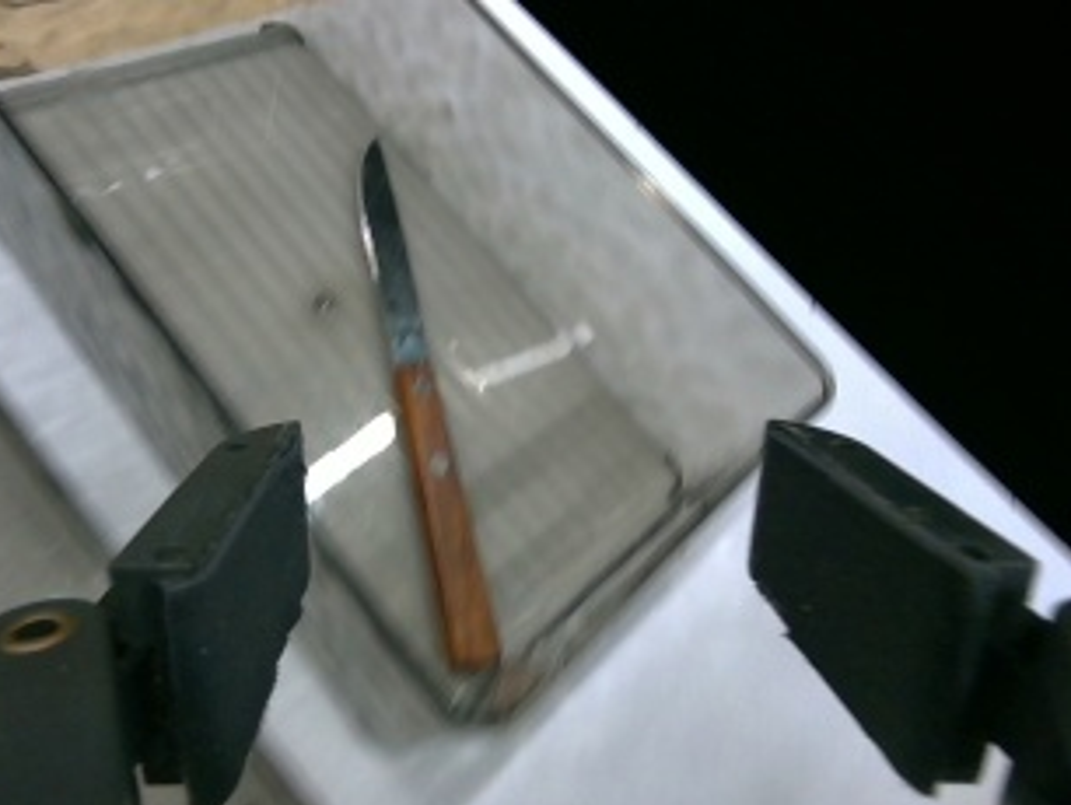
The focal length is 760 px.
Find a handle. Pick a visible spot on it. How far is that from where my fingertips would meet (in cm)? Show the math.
Where the fingertips would meet: pixel (536, 470), depth ~ 11.4 cm
Handle: pixel (470, 628), depth ~ 22.8 cm
Ahead = object depth - fingertip depth = 22.8 - 11.4 = 11.4 cm
Right of the fingertips ~ -1.0 cm
Down from the fingertips ~ 5.5 cm
Straight-line distance = sqrt(ahead**2 + right**2 + down**2) = sqrt(11.4**2 + (-1.0)**2 + 5.5**2) = 12.7 cm
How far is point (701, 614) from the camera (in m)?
0.261
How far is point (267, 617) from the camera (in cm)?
8.3
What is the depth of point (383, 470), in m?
0.245
